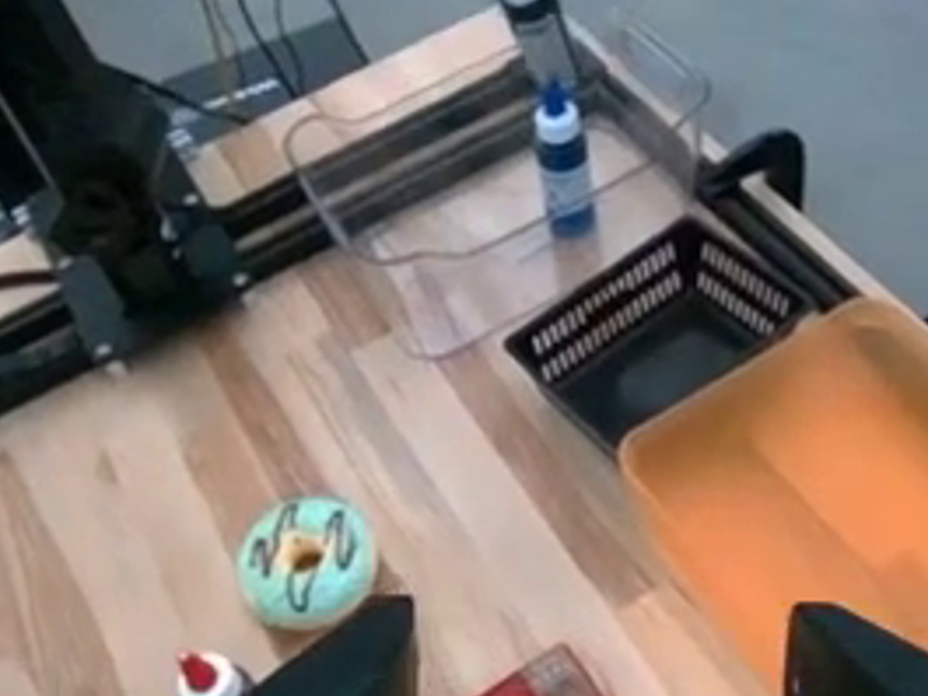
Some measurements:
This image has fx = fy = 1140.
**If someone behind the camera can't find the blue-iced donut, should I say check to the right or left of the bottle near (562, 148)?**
Left.

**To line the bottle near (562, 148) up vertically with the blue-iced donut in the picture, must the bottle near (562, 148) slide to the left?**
Yes.

